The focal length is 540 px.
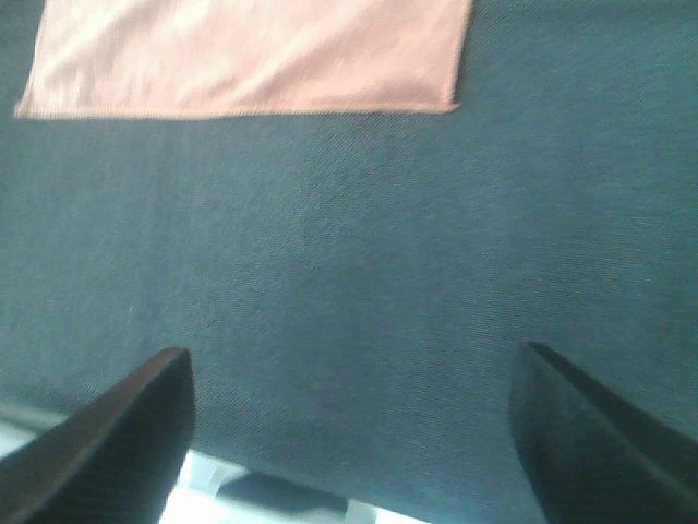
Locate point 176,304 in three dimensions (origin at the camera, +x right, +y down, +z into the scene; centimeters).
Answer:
(-11.4, 4.0, 36.2)

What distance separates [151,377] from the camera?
0.100 metres

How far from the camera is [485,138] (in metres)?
0.304

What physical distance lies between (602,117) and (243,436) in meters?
0.272

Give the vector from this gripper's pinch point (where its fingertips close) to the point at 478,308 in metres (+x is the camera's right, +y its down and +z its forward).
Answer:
(0.069, 0.004, 0.174)

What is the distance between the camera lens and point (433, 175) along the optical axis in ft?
1.023

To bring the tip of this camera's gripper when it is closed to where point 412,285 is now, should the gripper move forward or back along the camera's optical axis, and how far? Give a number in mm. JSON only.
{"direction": "forward", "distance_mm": 188}

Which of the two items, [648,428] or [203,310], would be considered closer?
[648,428]

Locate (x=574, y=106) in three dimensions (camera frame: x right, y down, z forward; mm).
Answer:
(119, -72, 290)

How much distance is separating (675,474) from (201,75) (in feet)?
1.208

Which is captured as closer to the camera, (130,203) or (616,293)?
(616,293)

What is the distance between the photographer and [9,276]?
41.6 cm

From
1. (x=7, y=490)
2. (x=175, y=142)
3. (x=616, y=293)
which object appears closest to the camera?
(x=7, y=490)

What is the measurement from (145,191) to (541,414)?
0.337 metres

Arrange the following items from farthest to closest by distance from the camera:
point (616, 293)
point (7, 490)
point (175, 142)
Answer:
point (175, 142) → point (616, 293) → point (7, 490)

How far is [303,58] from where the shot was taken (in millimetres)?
351

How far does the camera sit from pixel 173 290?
363mm

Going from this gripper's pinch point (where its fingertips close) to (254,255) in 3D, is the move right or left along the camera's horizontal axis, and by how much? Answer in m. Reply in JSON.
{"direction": "left", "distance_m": 0.060}

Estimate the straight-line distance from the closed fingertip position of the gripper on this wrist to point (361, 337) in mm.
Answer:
197

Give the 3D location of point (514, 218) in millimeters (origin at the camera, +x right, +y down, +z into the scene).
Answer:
(89, -13, 294)

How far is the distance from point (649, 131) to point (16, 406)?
0.445 meters

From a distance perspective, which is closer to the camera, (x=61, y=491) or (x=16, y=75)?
(x=61, y=491)

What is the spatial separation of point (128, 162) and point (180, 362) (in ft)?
1.044

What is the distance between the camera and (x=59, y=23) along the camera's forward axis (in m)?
0.425

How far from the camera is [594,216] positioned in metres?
0.281

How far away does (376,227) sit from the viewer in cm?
32.0

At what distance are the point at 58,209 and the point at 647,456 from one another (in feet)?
1.387
